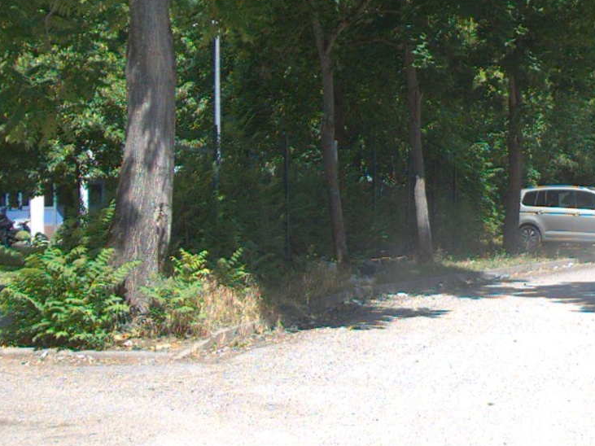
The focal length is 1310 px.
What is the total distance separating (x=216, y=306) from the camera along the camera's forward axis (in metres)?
13.2

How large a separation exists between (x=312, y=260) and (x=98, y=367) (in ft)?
21.5

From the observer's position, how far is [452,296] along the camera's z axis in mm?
18197

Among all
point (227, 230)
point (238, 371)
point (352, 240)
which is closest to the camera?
point (238, 371)

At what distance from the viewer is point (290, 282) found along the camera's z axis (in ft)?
53.5

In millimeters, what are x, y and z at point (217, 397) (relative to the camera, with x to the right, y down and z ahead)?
(-593, 1255, 10102)

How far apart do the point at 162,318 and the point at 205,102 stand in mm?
15348

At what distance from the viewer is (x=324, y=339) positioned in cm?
1344

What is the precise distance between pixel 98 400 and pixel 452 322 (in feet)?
18.6

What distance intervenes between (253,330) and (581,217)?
22.0m

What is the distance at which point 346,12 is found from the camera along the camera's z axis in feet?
68.7

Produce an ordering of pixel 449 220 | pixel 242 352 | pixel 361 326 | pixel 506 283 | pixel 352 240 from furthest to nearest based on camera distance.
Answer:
pixel 449 220, pixel 352 240, pixel 506 283, pixel 361 326, pixel 242 352

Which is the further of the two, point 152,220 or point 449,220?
point 449,220

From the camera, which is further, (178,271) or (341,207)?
(341,207)

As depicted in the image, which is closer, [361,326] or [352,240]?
[361,326]

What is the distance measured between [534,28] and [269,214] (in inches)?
346

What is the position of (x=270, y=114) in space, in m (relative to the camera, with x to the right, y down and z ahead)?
(-0.46, -1.80, 22.99)

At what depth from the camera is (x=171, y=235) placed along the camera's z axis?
42.8 ft

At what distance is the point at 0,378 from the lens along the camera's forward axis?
11.3 metres

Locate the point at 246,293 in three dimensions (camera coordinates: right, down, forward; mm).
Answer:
(-535, 713, 14142)

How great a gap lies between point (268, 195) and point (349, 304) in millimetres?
1904

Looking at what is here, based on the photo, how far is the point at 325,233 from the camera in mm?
20574

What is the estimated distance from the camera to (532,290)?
1894 cm
